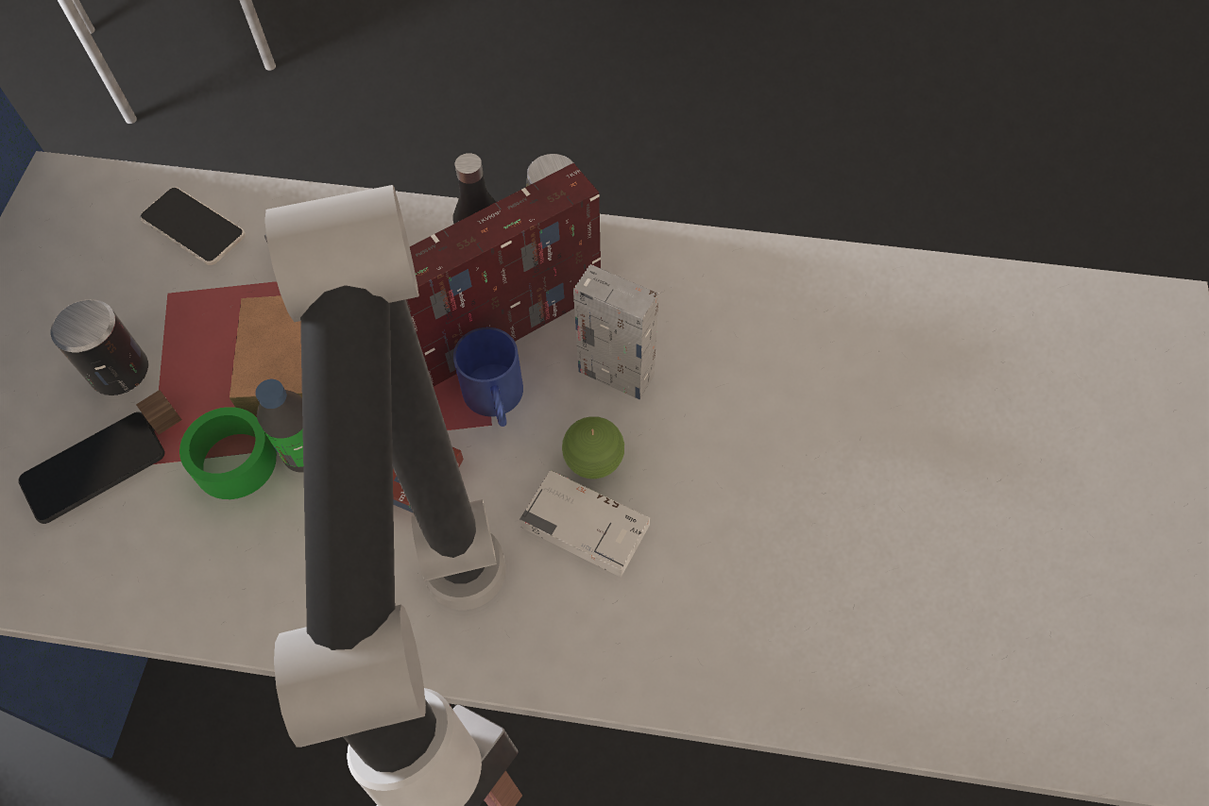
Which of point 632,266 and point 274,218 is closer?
point 274,218

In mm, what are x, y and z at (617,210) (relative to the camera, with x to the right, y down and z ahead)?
(31, -465, 2564)

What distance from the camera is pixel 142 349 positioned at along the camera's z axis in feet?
4.375

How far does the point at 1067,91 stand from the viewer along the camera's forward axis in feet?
8.987

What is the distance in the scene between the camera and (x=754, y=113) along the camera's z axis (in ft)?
8.904

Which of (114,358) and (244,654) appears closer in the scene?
(244,654)

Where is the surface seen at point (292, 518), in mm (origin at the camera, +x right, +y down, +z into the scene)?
(-364, 135, 1234)

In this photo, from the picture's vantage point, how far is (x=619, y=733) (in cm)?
195.9

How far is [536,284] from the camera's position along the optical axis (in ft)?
4.192

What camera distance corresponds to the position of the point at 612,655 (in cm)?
115.0

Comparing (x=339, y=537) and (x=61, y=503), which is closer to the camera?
(x=339, y=537)

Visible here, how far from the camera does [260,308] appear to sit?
1.320 meters

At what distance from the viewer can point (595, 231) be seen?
4.150 ft

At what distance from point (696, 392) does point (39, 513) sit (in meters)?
0.787

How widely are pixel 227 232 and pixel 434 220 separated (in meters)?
0.278

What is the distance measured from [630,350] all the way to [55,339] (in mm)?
667

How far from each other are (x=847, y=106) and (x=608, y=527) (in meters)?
1.878

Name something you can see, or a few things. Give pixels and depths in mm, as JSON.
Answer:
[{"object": "phone", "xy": [91, 467], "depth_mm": 1259}]
